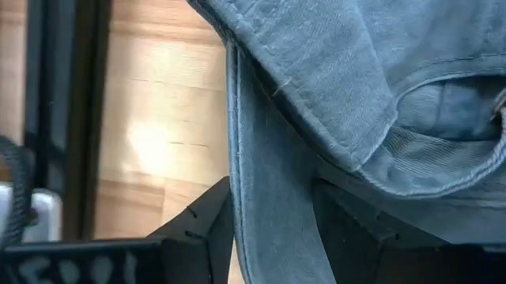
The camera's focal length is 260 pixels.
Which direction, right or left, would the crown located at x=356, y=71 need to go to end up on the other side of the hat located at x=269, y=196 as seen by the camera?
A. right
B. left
B. left
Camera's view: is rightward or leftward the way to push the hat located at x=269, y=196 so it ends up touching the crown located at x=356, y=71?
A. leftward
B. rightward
B. rightward
